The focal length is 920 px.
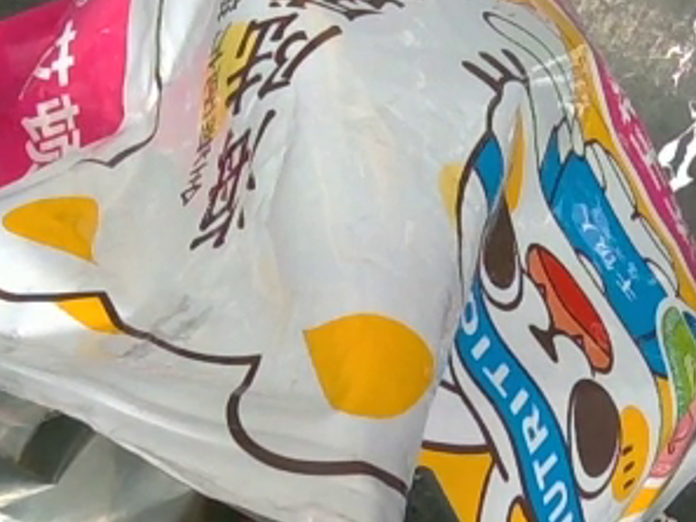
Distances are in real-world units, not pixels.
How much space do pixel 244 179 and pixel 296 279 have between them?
3.0 centimetres

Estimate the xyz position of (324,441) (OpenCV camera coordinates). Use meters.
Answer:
(-0.003, 0.023, 0.116)

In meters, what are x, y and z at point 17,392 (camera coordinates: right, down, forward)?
(-0.049, 0.020, 0.138)

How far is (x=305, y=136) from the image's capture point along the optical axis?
0.530ft

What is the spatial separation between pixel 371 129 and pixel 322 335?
0.05 metres

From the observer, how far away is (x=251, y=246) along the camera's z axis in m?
0.15

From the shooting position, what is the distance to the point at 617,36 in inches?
15.93

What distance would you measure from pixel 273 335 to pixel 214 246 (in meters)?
0.03

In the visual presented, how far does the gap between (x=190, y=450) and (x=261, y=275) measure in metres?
0.03

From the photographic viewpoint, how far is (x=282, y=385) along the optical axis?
0.409 feet

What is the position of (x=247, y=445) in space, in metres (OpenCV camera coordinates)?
(-0.013, 0.024, 0.117)

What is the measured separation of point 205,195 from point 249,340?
4.2cm

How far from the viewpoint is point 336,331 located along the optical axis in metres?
0.13

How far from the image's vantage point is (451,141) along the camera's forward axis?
168mm

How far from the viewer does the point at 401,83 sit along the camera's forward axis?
0.579 ft

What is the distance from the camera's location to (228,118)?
17.9 cm

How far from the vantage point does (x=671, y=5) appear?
40.1cm
